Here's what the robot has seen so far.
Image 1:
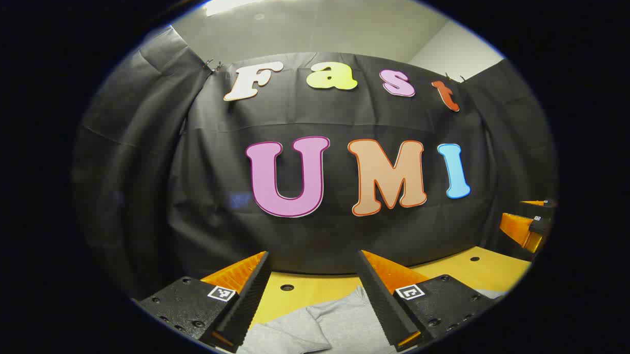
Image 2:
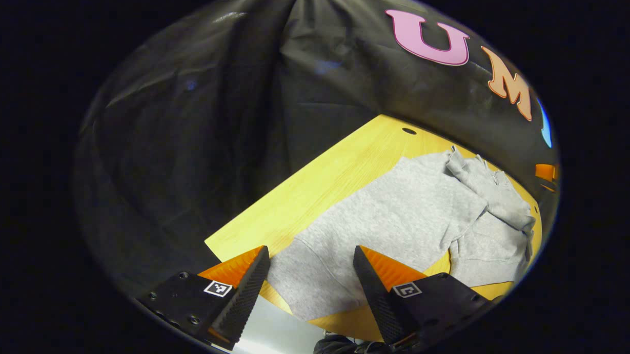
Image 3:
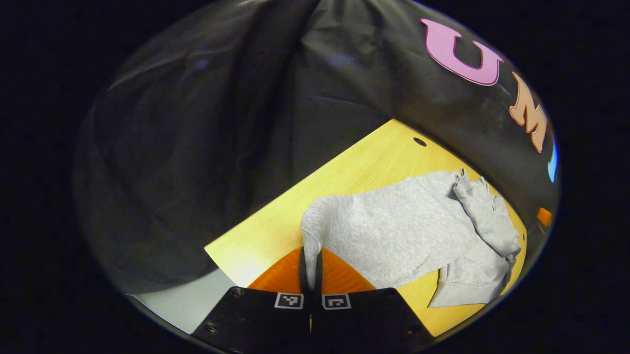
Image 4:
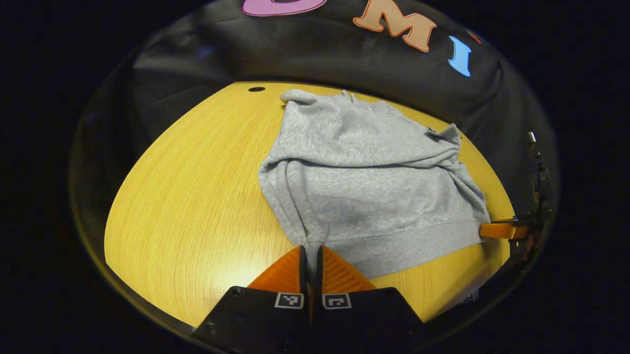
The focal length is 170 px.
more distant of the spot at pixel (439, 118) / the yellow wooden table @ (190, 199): the spot at pixel (439, 118)
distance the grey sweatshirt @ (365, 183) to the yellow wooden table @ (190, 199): 22 centimetres
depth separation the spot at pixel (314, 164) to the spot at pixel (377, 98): 32 centimetres
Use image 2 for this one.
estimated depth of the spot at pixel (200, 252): 41 centimetres
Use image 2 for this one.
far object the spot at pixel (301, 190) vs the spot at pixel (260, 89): the spot at pixel (260, 89)
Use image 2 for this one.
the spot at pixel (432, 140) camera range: 44 centimetres
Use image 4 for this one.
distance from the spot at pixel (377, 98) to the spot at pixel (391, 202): 53 centimetres
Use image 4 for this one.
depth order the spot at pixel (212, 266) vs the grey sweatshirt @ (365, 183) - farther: the grey sweatshirt @ (365, 183)
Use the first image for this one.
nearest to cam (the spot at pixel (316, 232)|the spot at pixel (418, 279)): the spot at pixel (418, 279)
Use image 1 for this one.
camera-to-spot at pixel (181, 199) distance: 53 centimetres
